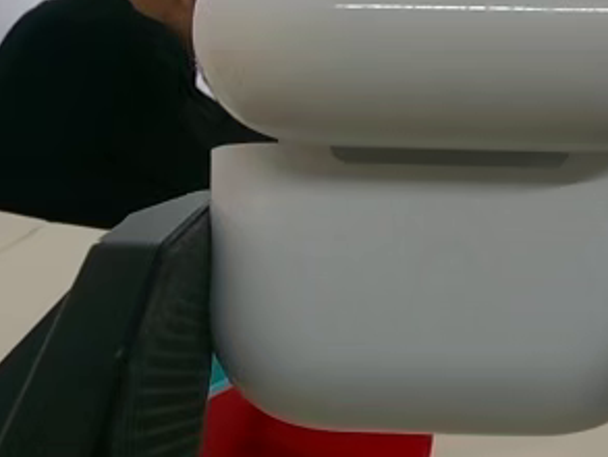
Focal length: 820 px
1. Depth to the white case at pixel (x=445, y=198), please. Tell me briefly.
Maybe 8.6cm.
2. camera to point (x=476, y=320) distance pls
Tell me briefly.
Close to 8.5cm.
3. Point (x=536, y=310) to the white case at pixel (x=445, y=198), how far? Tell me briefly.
About 1.5cm, straight-line.
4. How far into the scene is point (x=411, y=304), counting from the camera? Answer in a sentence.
The camera is 8.6cm from point (x=411, y=304).
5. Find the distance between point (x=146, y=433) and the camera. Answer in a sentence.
The depth is 7.2cm.
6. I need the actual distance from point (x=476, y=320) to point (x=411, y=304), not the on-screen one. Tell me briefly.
Best guess: 0.7cm.
